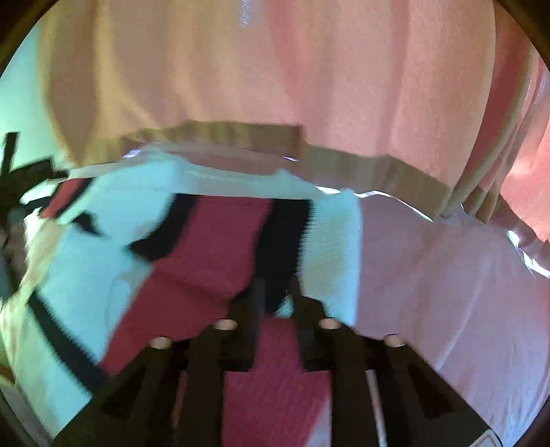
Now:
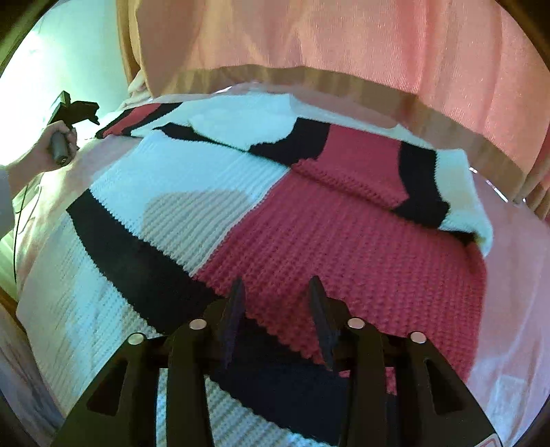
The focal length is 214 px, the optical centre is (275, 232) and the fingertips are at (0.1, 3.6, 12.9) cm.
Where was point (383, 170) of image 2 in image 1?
[234, 254]
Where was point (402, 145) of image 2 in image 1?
[272, 205]
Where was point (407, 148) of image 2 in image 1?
[278, 207]
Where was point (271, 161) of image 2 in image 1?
[140, 257]
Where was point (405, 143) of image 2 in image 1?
[276, 200]
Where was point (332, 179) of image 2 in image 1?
[183, 275]
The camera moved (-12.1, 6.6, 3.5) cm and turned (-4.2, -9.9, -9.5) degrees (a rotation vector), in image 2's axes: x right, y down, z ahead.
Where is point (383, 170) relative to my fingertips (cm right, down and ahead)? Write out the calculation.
In image 1: (234, 254)
Lens distortion: too large to triangulate
Estimated depth ~ 20.2 cm
Right of the camera ~ 11.6 cm
Down from the camera ~ -6.6 cm
From the fingertips = (right, down, depth) - fingertips = (11.6, -6.6, 20.2) - (0.1, 3.6, 12.9) = (11.5, -10.2, 7.3) cm
Would the fingertips close on that exact spot? no
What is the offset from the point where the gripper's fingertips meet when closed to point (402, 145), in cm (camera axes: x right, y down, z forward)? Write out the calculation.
In image 1: (272, 205)
Lens distortion: too large to triangulate
Estimated depth ~ 23.6 cm
Right of the camera ~ 17.2 cm
Down from the camera ~ -11.7 cm
From the fingertips = (right, down, depth) - fingertips = (17.2, -11.7, 23.6) - (0.1, 3.6, 12.9) = (17.1, -15.3, 10.7) cm
Would the fingertips close on that exact spot? no
